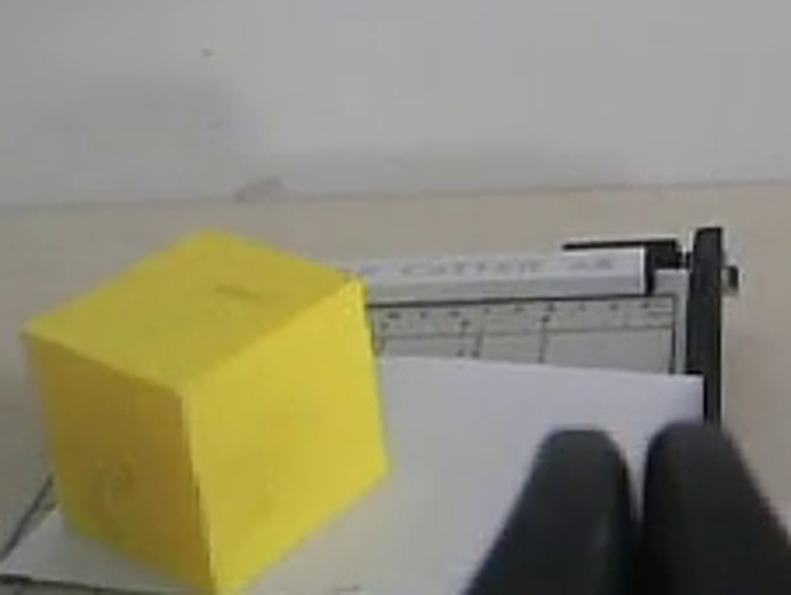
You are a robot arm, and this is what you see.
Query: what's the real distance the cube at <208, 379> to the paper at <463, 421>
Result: 9.9 centimetres
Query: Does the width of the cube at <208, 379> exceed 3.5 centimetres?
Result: yes
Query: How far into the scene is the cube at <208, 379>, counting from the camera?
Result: 40.5 centimetres
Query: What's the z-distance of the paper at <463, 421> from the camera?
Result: 48.5 centimetres
